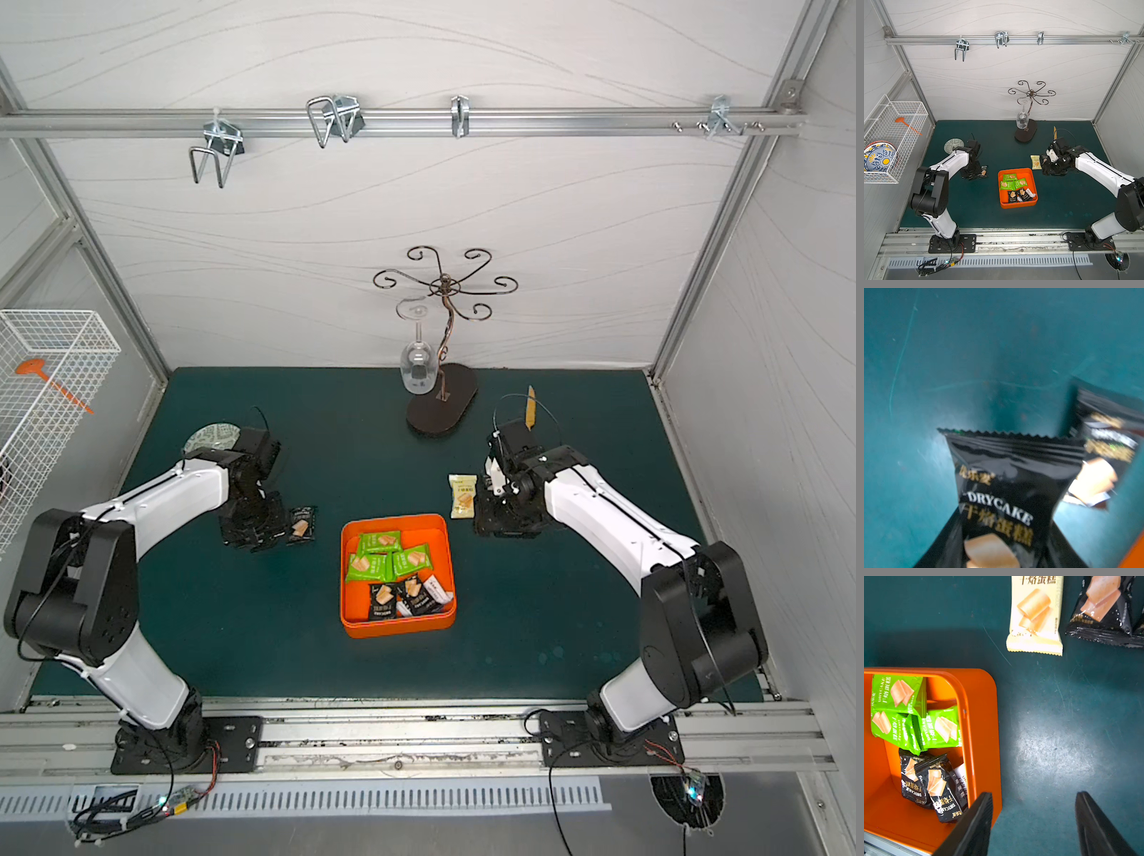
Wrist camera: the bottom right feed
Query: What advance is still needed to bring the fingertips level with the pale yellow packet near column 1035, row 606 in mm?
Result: 110 millimeters
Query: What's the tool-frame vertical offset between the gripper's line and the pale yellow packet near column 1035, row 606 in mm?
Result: 96 millimeters up
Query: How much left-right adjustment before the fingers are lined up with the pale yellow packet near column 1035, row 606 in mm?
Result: 7 millimeters to the right
